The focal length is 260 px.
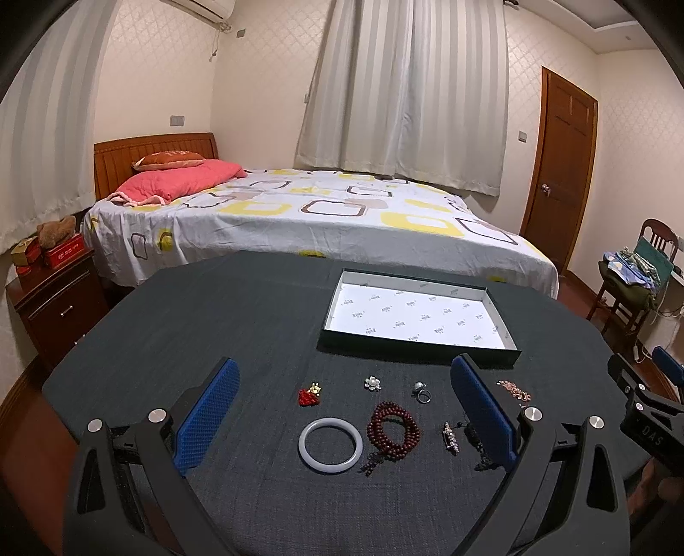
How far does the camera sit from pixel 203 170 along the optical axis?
126.0 centimetres

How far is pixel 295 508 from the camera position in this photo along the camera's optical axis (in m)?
0.18

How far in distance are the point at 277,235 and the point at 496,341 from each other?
2.086 feet

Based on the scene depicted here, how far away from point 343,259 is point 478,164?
1718mm

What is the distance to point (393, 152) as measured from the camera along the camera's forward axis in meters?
1.79

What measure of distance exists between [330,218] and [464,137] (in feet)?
5.27

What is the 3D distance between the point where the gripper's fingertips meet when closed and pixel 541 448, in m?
0.10

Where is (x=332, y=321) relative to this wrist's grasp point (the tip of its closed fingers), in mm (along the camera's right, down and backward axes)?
(-22, 25, -316)

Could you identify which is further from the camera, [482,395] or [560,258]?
[560,258]

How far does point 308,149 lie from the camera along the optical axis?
1857 mm

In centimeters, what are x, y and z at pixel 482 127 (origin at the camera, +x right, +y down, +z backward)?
(109.0, -125.8, -159.0)

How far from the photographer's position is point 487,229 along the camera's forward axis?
0.88 metres

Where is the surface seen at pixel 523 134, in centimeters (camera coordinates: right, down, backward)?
(153.5, -130.9, -158.6)

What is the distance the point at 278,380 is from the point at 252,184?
1.30 metres

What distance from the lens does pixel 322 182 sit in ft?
4.76

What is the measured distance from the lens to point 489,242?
71.6 centimetres

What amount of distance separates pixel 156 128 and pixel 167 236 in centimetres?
124.3

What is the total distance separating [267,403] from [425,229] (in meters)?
0.64

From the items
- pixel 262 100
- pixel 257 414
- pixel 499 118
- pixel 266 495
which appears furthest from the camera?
pixel 262 100

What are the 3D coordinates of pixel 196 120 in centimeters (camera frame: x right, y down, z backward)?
(-126.0, -139.9, -162.2)

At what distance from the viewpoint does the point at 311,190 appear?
1.20m

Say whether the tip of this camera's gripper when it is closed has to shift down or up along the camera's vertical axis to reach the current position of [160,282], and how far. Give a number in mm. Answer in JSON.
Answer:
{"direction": "up", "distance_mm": 43}

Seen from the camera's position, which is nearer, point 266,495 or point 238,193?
point 266,495

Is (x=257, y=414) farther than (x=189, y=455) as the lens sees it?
Yes

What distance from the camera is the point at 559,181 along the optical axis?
1681 mm

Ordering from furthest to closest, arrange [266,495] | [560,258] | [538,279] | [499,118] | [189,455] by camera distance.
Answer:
[560,258] > [499,118] > [538,279] > [266,495] > [189,455]

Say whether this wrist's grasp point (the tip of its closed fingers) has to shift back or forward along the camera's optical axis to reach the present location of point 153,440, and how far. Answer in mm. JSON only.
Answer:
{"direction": "back", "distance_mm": 79}
